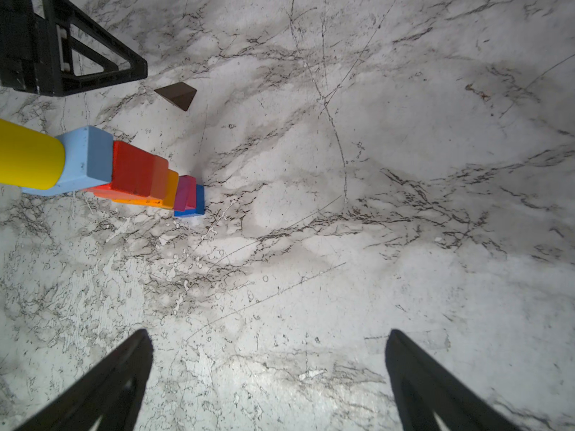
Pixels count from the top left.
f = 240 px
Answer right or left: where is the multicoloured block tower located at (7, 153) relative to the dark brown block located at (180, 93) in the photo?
left
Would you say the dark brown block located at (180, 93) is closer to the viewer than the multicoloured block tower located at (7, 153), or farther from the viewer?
farther
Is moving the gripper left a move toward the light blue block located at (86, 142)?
yes
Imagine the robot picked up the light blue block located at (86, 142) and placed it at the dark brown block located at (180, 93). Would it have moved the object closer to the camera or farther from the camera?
farther
